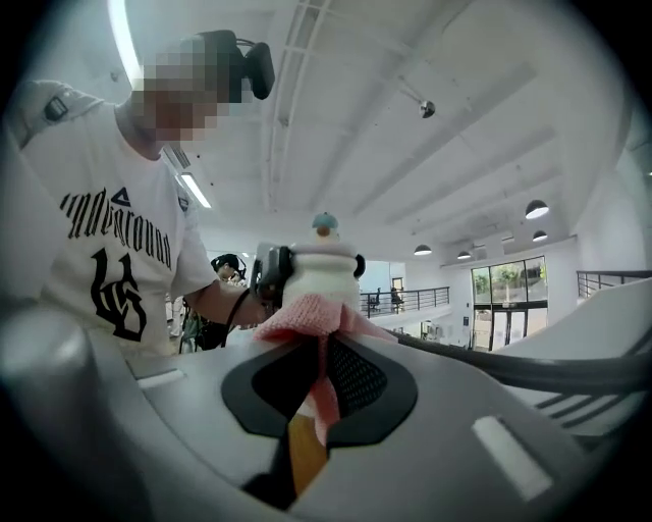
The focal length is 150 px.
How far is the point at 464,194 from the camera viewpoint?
3115mm

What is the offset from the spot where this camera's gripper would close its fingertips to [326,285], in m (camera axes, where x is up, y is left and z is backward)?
(0.027, -0.007, -0.018)

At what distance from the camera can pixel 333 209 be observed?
4.626 meters

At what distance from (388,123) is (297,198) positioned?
110.13 inches

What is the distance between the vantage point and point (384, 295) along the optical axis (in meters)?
5.998

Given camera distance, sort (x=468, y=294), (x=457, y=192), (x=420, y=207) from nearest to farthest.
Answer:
1. (x=457, y=192)
2. (x=420, y=207)
3. (x=468, y=294)

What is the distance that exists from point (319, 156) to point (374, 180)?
4.849 feet

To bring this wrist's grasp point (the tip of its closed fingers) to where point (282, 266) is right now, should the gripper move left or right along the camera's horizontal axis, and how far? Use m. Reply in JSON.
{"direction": "left", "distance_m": 0.030}

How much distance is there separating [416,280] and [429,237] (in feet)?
6.029

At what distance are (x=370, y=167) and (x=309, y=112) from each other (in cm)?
170.8

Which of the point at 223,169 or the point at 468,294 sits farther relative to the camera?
the point at 468,294

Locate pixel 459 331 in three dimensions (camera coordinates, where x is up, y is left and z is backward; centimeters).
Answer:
(-322.8, -555.9, -485.1)

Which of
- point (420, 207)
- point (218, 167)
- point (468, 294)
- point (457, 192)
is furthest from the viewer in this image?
point (468, 294)

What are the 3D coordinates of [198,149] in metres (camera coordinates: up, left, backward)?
(2.014, 2.460, -2.074)

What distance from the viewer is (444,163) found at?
2.506 metres

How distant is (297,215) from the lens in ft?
15.341

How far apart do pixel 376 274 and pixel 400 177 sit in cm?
427.6

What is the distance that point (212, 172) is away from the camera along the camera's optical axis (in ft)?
8.861

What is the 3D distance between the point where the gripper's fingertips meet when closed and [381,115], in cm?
287.6

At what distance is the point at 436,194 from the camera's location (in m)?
3.497

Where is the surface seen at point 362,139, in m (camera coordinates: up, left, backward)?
(1.924, -0.585, -2.183)

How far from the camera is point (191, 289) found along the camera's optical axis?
30.4cm

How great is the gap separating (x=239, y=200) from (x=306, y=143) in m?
2.491

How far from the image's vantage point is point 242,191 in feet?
11.251

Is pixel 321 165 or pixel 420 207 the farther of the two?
pixel 420 207

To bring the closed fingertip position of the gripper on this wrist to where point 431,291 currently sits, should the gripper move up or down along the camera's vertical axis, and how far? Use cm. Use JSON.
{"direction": "down", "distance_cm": 146.3}

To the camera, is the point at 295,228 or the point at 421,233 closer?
the point at 295,228
